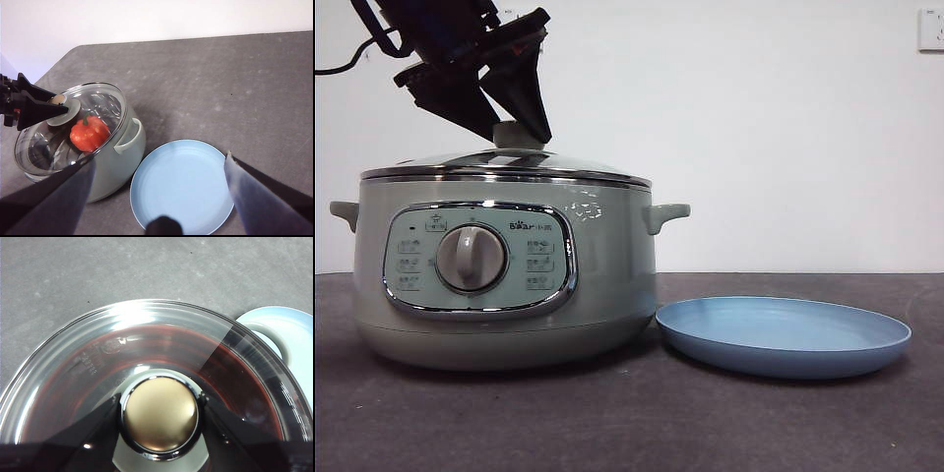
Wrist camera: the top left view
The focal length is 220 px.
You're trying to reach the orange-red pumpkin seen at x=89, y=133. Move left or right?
left

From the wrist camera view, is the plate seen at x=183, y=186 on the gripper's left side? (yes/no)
no

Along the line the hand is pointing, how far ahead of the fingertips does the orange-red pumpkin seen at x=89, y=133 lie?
30.4 cm

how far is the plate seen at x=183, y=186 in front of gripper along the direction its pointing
23.3 cm

